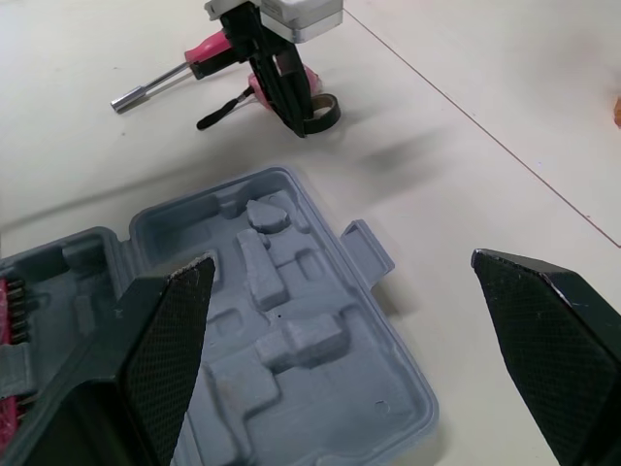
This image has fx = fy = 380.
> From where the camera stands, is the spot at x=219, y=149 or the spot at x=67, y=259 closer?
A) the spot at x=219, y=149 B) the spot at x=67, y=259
B
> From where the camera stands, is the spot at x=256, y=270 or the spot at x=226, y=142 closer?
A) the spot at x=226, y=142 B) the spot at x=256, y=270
B
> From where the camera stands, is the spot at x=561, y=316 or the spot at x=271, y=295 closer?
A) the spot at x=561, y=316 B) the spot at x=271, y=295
A
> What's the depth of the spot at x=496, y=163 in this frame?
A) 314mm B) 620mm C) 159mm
A
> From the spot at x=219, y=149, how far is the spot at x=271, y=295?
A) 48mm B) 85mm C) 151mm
C
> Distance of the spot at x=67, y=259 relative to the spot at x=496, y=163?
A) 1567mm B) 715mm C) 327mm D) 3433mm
C
